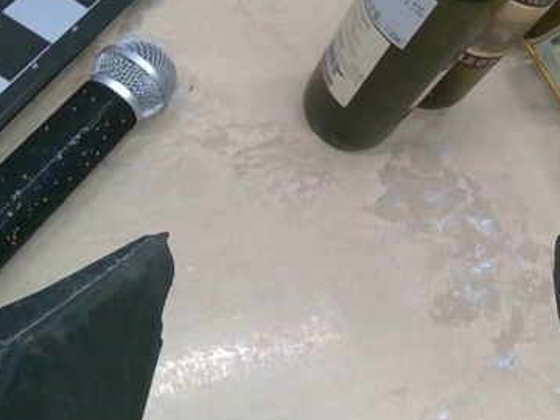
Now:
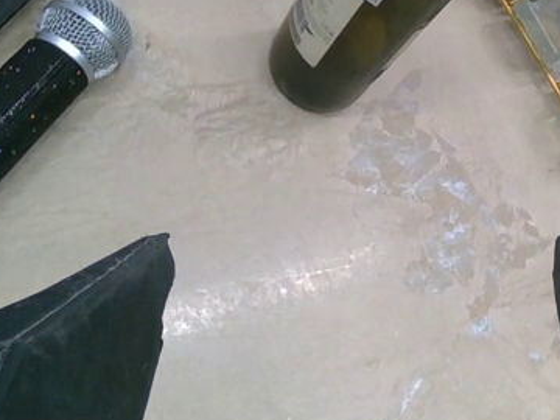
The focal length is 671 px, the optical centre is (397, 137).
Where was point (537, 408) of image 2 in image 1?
out of view
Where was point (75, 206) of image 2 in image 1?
[122, 235]
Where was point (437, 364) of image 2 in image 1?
[463, 396]
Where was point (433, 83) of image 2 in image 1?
[459, 123]
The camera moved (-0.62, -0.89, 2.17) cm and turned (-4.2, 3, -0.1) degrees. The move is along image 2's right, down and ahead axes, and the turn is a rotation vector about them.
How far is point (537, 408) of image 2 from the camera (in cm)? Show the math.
Same point in image 1: out of view, so can't triangulate
Estimated depth ≈ 45.7 cm
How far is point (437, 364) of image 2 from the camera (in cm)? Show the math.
Same point in image 1: (463, 396)
Lens distortion: small
Corrected for the turn = (463, 396) rotated by (4.2, -3, 0.1) degrees = (426, 340)
Parallax in y = 340 − 364 = -24 px
Pixels from centre = 340 − 137 = 203 px
Depth = (focal length × move down − pixels from centre × move ahead) / parallax = (671 × (-0.89) − 203 × 2.17) / (-24) = (-597.19 − 440.51) / (-24) = -1037.7 / (-24) = 43.2 cm
